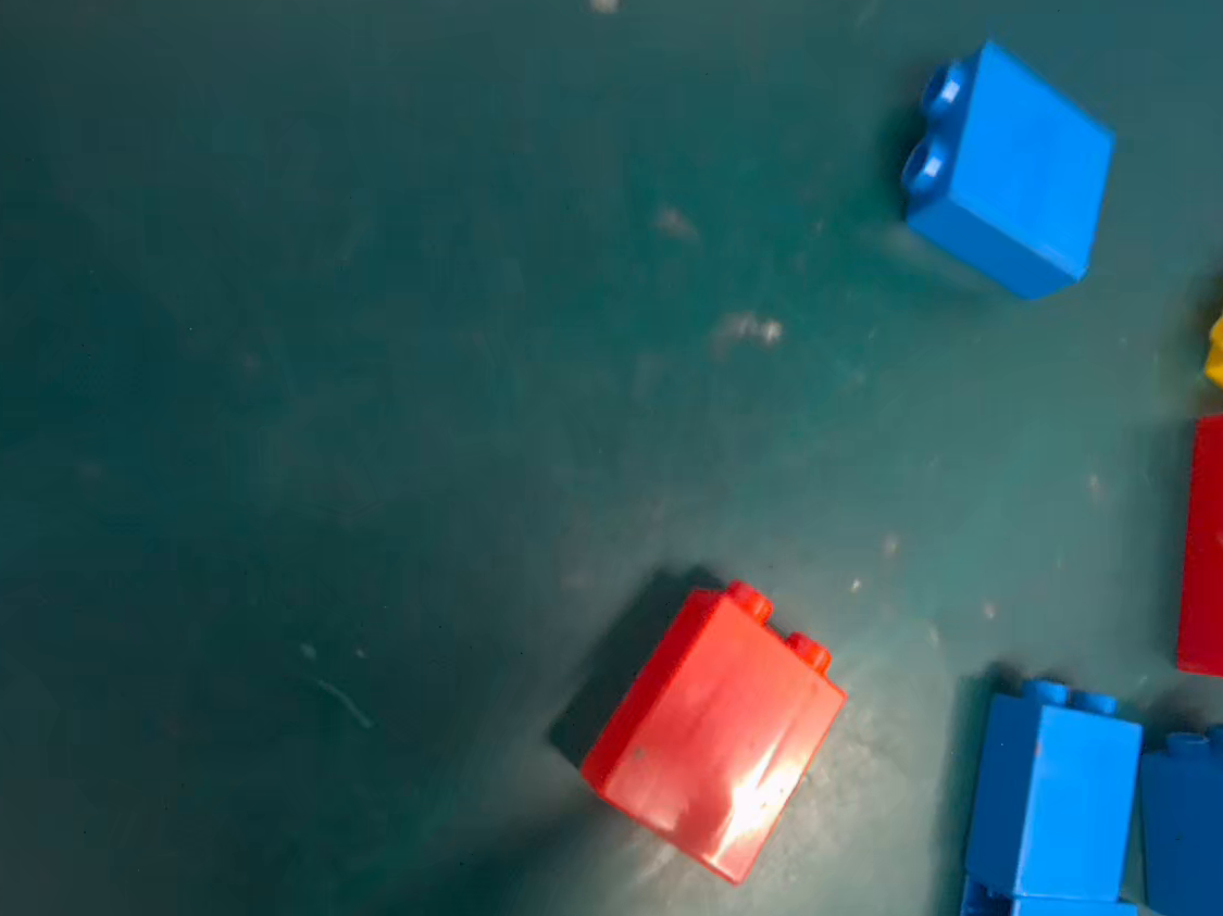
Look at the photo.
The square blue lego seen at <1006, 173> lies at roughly 14.6 cm from the camera.
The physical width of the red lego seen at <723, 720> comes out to 3.4 cm.
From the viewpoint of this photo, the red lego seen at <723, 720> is 12.7 cm away.
